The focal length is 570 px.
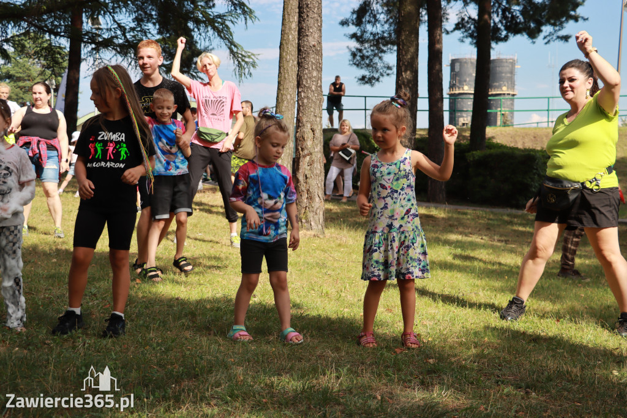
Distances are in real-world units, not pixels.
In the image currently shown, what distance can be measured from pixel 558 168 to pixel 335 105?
64.1 ft

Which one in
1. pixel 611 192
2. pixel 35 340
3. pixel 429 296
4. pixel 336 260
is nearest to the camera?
pixel 35 340

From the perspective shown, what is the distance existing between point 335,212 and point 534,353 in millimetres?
8181

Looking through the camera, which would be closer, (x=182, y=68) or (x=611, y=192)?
(x=611, y=192)

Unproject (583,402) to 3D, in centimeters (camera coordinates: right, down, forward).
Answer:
(153, 109, 322)

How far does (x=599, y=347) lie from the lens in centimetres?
424

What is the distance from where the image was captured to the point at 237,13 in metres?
20.5

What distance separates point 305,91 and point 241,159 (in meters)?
2.94

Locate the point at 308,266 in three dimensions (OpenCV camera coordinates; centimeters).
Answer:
(-5, 68, 672)

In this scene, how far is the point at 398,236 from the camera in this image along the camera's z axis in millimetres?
4016

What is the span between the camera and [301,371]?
3.44 m

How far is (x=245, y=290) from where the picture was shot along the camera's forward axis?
4.08 meters

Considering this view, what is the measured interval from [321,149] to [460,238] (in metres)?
2.88

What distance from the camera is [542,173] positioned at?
15.0 meters

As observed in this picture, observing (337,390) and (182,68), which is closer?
(337,390)

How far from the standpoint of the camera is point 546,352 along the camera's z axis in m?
4.08

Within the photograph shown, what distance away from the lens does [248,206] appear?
12.8 ft

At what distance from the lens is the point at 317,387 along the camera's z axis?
3.21 metres

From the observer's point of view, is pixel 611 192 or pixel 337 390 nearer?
pixel 337 390

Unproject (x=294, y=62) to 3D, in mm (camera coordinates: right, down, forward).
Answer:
(-337, -2643, 10266)

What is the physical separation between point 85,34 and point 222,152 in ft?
49.7

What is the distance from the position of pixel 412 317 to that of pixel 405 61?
9.64 meters

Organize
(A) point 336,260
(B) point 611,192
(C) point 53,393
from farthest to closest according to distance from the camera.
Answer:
1. (A) point 336,260
2. (B) point 611,192
3. (C) point 53,393
